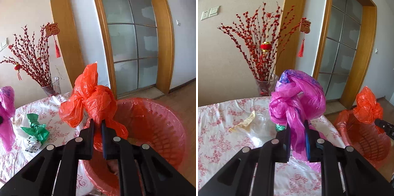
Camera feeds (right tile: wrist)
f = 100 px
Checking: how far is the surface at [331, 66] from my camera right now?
52.0 inches
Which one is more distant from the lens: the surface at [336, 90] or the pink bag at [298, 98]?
the surface at [336, 90]
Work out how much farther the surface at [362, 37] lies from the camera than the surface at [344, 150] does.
39.7 inches
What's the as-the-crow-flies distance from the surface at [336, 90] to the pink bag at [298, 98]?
66.8 inches
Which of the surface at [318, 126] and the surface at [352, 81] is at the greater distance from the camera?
the surface at [352, 81]
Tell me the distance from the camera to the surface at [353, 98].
58.6 inches
